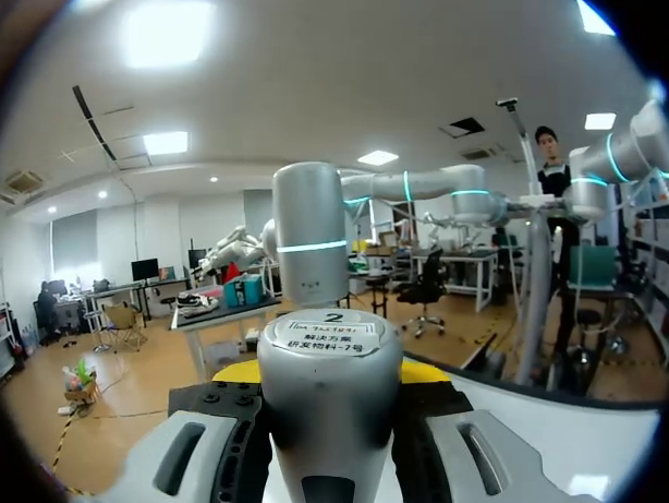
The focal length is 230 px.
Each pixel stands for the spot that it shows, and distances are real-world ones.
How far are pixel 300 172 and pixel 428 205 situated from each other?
528.0 cm

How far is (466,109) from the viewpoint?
2150 millimetres

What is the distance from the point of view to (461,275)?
3.495 meters

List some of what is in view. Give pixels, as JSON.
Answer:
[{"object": "probe", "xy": [330, 354]}]

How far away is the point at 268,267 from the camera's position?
15.817ft

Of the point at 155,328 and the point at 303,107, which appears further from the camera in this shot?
the point at 155,328

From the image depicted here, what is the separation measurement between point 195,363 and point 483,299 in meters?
3.452

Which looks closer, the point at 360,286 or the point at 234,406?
the point at 234,406

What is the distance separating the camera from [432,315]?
2787mm

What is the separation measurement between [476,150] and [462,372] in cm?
432.5

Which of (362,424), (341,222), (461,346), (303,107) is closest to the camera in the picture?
(362,424)

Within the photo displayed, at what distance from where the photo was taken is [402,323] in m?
2.684

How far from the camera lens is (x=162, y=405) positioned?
1.164 metres

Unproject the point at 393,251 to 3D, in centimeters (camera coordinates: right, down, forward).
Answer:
(111.9, -0.5, 425.9)

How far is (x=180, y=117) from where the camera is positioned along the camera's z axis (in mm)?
1789

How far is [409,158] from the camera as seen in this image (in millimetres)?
4089

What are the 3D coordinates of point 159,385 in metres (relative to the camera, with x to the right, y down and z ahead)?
(-1.663, 1.236, 1.423)

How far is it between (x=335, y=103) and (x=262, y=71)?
37.76 inches
